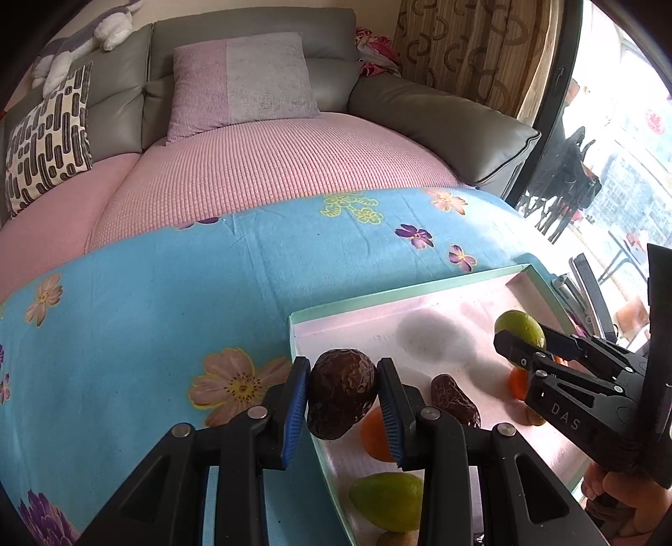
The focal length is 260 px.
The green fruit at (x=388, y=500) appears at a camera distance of 0.103 m.
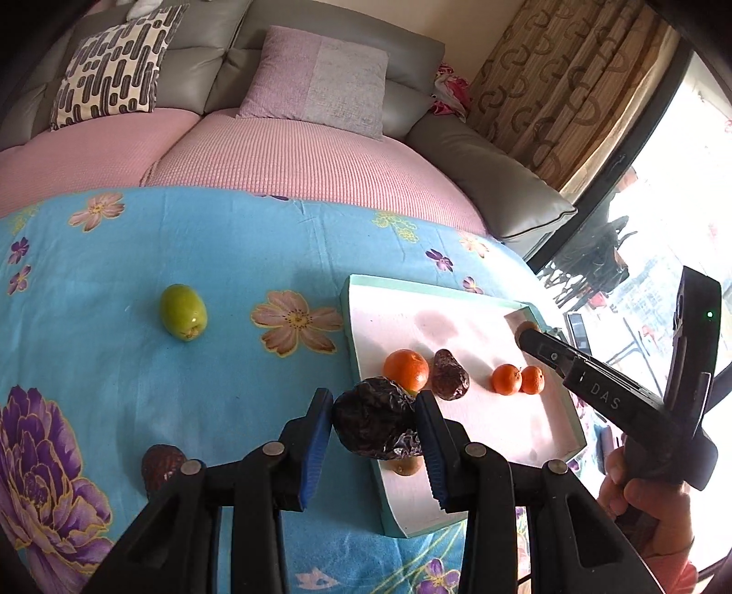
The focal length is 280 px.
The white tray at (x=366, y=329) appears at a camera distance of 0.268 m.
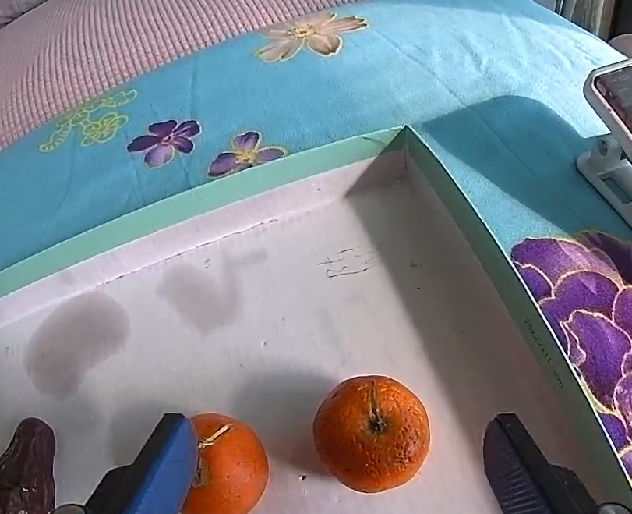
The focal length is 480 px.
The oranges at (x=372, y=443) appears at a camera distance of 0.126 m.
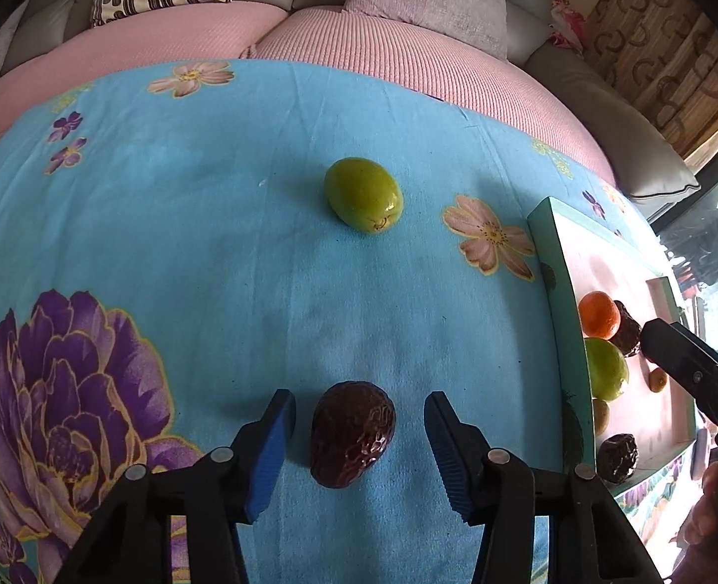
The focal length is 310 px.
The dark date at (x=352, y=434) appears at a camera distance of 0.098 m.
